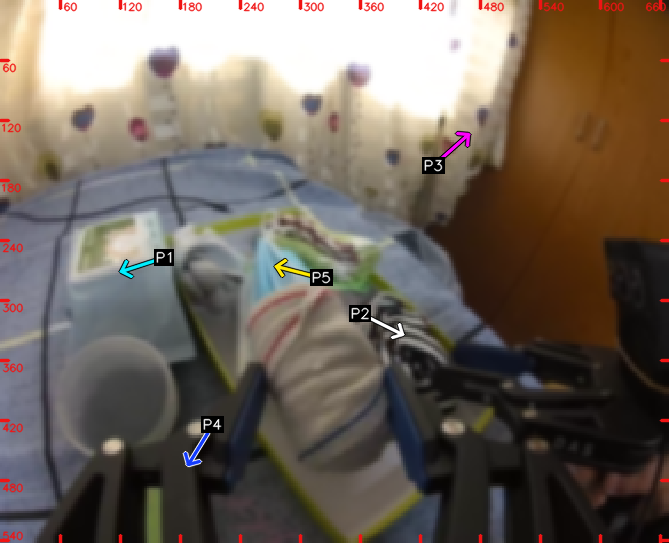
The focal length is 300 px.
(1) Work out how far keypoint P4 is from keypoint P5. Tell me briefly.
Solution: Somewhere around 6 inches.
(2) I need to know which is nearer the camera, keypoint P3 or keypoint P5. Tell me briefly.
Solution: The nearer one is keypoint P5.
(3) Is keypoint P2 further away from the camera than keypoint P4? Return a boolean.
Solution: true
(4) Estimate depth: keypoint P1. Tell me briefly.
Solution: Looks like 6 inches.
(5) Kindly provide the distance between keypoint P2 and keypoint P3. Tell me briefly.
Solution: Somewhere around 31 inches.
